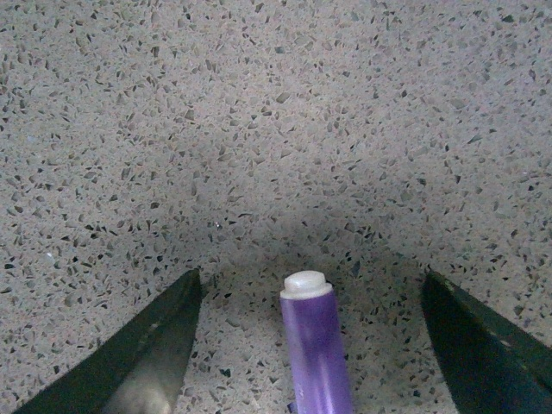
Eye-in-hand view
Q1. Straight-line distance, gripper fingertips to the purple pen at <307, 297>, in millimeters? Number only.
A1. 10

